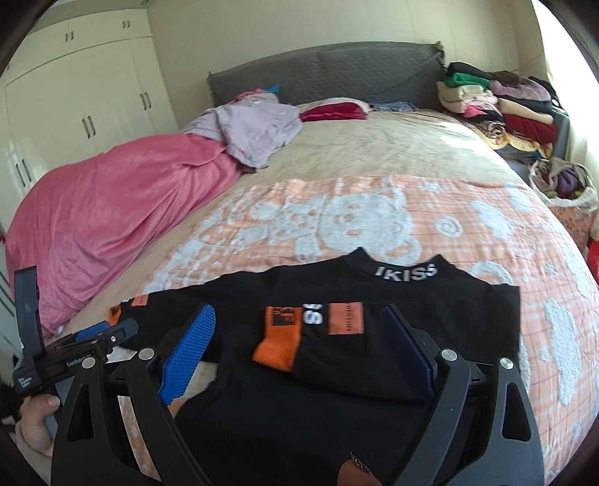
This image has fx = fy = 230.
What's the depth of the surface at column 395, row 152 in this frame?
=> around 0.723 m
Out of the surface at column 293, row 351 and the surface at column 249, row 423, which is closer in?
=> the surface at column 249, row 423
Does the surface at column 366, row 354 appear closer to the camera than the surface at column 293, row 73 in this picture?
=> yes
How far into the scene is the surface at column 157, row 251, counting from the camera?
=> around 0.526 m
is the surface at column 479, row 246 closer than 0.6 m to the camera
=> yes
